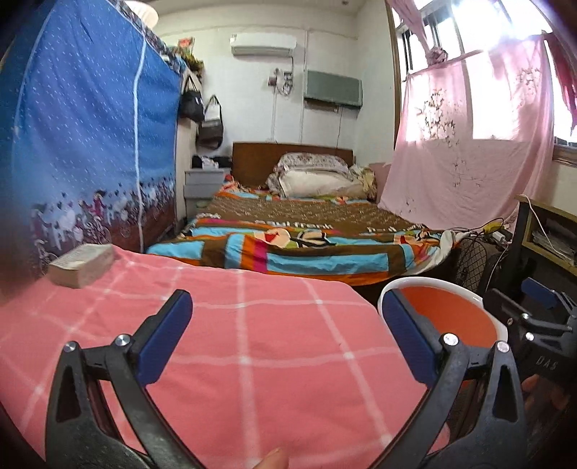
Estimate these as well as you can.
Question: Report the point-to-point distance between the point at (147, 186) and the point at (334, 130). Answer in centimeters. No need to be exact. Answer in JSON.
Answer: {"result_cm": 216}

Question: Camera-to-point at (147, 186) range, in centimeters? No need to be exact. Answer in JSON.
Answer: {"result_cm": 115}

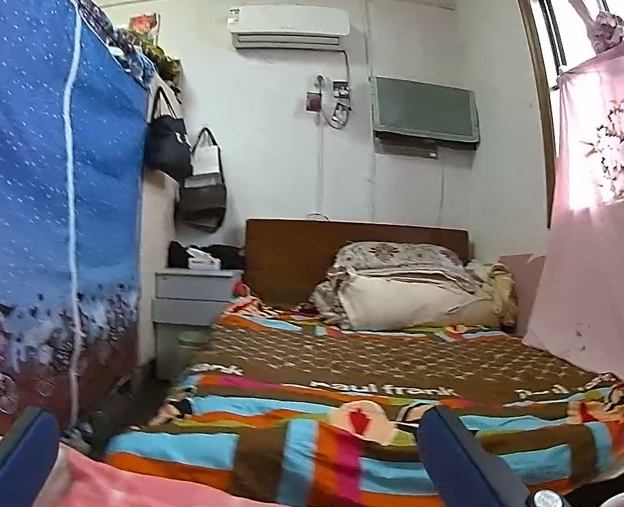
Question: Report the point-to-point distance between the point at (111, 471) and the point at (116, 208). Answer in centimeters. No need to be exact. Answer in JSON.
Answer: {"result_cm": 129}

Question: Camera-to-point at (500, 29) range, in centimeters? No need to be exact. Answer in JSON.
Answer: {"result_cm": 209}

